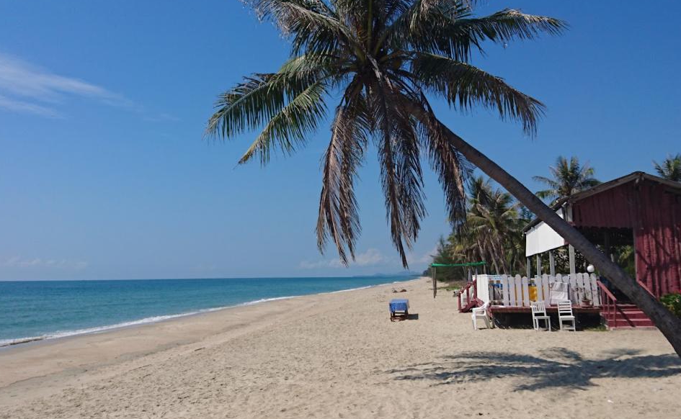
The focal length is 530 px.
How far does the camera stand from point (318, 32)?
29.1 ft

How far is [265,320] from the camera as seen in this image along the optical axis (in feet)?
94.4

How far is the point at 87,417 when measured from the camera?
7.57m

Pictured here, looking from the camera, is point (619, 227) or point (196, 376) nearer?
point (196, 376)

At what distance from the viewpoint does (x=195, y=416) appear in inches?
280

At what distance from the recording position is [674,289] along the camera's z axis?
14.5 m

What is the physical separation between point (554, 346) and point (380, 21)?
760 cm

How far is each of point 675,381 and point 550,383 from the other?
1582 millimetres

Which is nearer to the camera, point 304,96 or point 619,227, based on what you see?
point 304,96

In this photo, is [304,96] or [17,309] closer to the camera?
[304,96]

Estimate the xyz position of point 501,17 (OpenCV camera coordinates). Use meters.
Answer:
(2.64, -3.16, 8.87)

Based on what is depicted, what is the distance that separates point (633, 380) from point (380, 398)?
3.64 metres

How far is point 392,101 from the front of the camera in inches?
330

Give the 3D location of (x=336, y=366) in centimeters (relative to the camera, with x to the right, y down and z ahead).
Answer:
(-9, 296, 1004)

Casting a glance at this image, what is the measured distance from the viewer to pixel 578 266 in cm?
2745

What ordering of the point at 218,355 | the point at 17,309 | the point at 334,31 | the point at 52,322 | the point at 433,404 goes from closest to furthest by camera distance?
the point at 433,404 → the point at 334,31 → the point at 218,355 → the point at 52,322 → the point at 17,309

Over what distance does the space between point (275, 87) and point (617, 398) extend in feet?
22.3

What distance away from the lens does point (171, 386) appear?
9377 mm

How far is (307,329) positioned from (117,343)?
756cm

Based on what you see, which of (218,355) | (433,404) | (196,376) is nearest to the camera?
(433,404)

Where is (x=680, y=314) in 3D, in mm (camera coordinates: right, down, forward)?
(8737, 2695, 14009)

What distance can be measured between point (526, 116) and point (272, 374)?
6.21 meters

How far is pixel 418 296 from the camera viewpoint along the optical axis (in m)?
39.0
